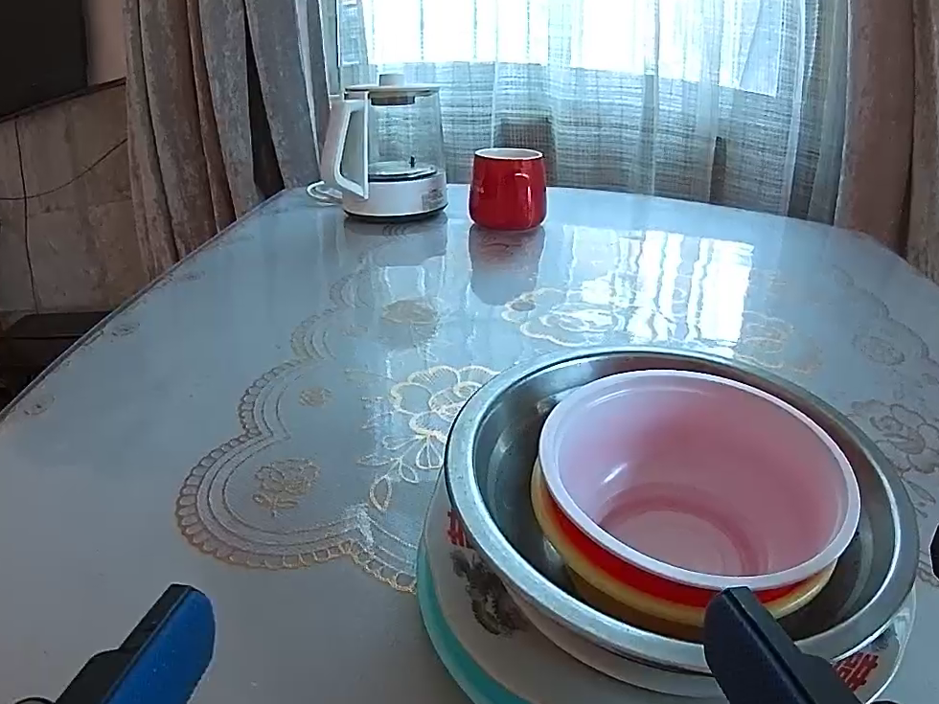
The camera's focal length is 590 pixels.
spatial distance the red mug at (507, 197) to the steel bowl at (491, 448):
0.482 meters.
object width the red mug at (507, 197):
0.084 meters.
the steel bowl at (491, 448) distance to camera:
0.211 meters.
